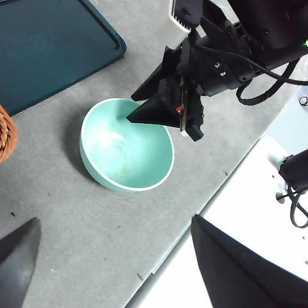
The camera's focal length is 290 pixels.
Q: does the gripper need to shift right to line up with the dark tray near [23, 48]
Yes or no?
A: no
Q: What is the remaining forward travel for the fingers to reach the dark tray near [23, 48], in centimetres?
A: 31.9 cm
